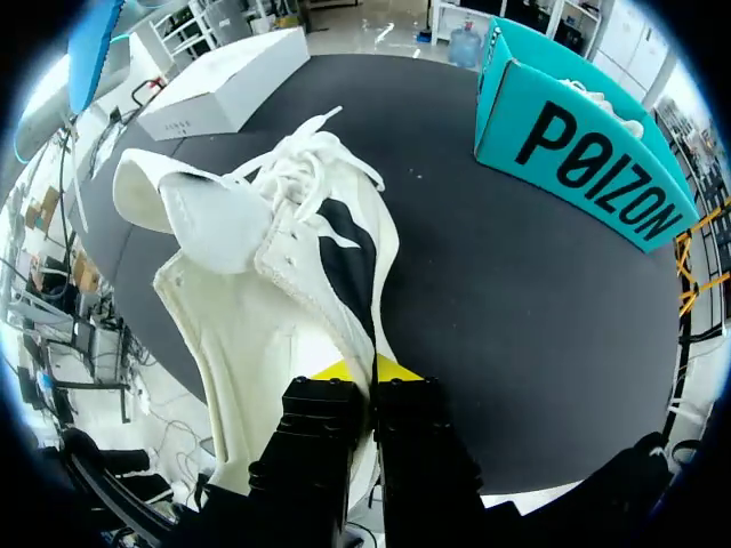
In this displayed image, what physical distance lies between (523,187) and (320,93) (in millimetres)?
371

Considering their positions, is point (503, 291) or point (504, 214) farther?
point (504, 214)

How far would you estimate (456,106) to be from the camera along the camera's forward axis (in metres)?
0.311

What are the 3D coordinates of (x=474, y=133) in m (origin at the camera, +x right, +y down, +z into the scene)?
(0.158, -0.201, 0.291)

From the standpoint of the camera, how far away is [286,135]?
31.9 cm

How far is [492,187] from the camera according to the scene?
10.34 inches

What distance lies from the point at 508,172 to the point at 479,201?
71 millimetres

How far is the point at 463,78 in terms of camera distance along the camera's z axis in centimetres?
34.0

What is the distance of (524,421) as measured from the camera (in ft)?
0.598

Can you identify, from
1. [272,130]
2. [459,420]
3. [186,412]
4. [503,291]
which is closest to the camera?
[459,420]

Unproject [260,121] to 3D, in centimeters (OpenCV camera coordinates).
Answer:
(-18.8, -26.1, 34.0)

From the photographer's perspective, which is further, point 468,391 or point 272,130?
point 272,130

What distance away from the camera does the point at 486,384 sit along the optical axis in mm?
202

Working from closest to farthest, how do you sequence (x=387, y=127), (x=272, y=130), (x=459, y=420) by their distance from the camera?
(x=459, y=420), (x=387, y=127), (x=272, y=130)

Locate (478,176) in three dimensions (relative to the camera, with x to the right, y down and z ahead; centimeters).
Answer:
(14.0, -11.8, 26.9)

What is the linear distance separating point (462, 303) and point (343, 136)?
0.268 meters

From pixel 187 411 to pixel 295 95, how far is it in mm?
1520

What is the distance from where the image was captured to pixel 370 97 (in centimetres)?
32.9

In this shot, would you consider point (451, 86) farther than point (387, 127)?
Yes

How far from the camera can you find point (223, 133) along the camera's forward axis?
34.1 centimetres

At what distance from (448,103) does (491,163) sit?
5.86 inches

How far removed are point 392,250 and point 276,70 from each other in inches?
18.31

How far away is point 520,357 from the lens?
0.205 m
